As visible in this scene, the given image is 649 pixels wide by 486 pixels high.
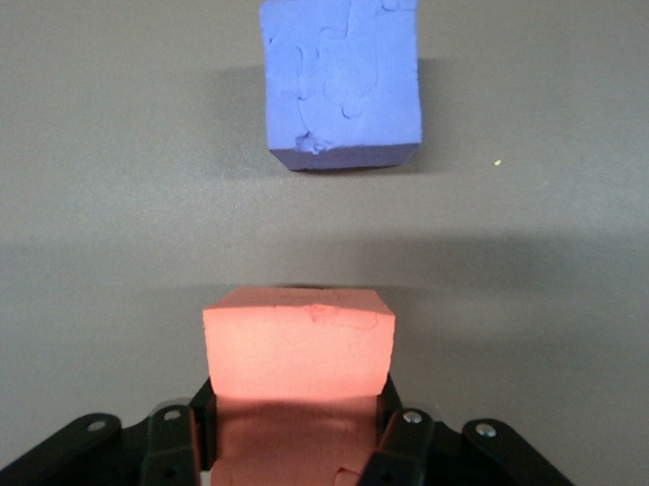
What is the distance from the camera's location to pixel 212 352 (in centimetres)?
12.8

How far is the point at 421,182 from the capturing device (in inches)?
8.26

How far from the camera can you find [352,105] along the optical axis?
15.3cm

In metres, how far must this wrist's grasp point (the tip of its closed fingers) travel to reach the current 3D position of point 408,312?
0.08

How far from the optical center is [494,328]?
21.2 centimetres

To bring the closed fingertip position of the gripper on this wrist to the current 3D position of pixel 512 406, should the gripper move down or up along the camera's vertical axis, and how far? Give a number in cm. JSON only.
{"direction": "down", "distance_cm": 2.5}

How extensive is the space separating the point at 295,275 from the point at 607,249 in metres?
0.17

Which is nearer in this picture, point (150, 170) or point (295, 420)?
point (295, 420)

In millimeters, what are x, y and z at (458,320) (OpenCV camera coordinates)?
(71, 40, 213)

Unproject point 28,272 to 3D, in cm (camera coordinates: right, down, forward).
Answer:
(-17.2, 1.5, 22.4)

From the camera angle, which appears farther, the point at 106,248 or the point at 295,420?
the point at 106,248

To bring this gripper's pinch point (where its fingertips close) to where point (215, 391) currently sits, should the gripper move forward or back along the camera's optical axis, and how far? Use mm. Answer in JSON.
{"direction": "back", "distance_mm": 32}

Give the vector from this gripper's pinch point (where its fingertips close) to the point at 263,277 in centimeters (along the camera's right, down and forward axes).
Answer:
(-2.5, -4.5, 5.3)

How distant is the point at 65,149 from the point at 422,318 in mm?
220

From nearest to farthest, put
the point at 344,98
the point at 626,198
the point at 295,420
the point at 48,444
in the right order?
1. the point at 48,444
2. the point at 295,420
3. the point at 344,98
4. the point at 626,198

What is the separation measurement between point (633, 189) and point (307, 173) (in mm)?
172

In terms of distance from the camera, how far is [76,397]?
22.6 cm

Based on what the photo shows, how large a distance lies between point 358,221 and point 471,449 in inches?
5.11

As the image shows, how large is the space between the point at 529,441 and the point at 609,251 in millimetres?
112

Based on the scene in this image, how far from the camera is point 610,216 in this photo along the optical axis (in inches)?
8.10

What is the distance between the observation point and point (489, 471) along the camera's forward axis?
0.10 m

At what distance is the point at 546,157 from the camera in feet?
0.68

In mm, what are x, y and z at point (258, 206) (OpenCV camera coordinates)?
(-38, -23, 215)

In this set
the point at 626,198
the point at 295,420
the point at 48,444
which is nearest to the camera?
the point at 48,444

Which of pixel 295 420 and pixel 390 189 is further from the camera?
pixel 390 189

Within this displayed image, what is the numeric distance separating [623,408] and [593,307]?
0.190 feet

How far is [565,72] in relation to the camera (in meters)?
0.20
